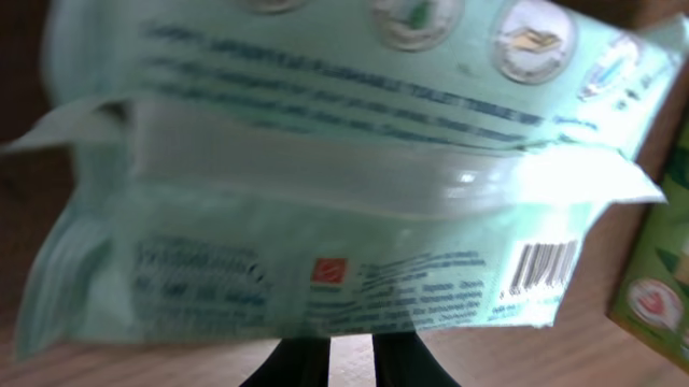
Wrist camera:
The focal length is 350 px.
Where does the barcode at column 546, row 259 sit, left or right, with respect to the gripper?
Right

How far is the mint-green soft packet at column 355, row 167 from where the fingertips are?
0.048 meters

